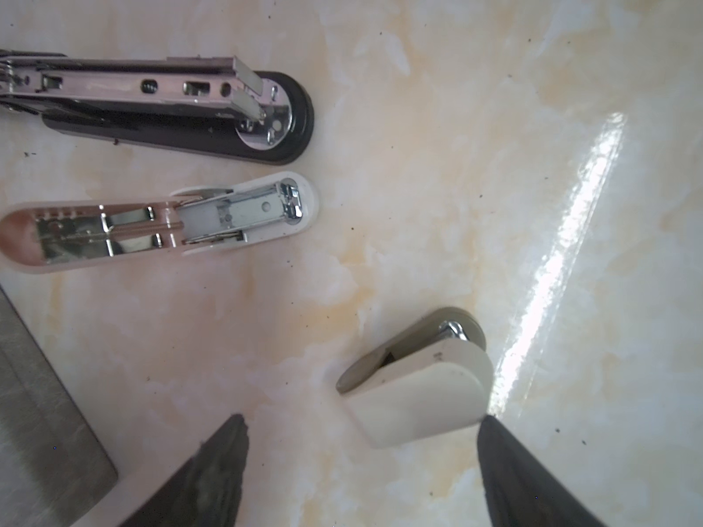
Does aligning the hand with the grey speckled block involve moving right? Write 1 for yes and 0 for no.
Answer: 0
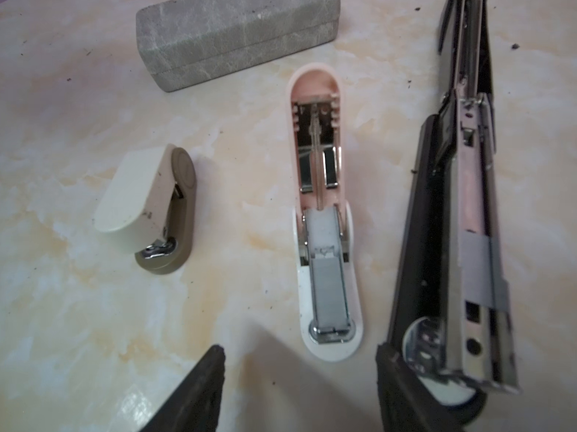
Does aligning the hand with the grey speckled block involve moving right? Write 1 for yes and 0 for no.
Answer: 0
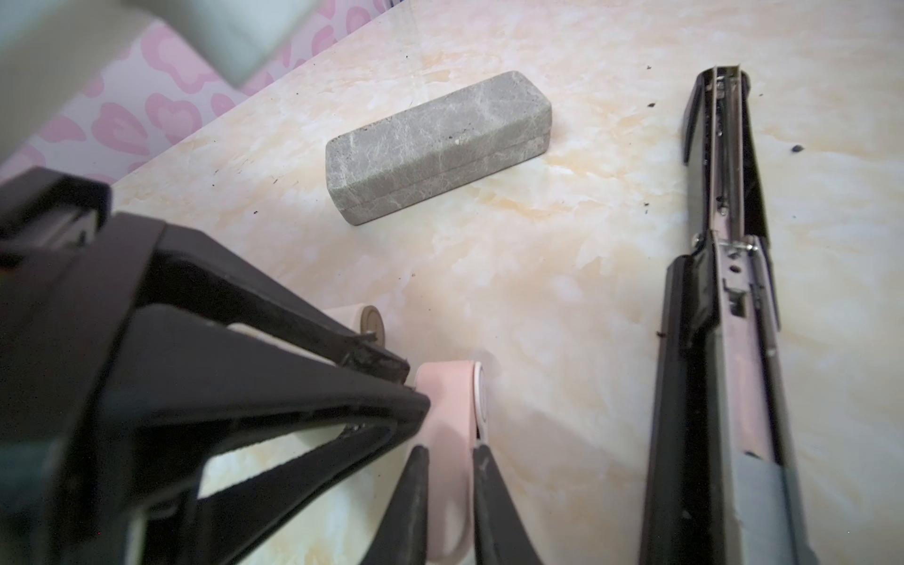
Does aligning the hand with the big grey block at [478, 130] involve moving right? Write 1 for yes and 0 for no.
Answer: 1
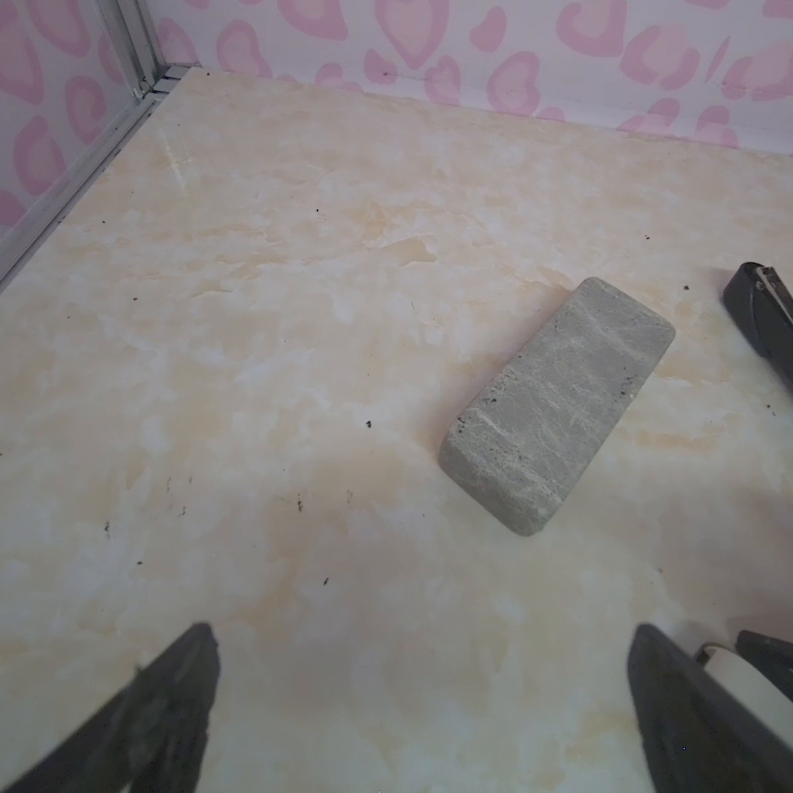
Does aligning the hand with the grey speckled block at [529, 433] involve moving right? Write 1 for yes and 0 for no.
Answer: 1
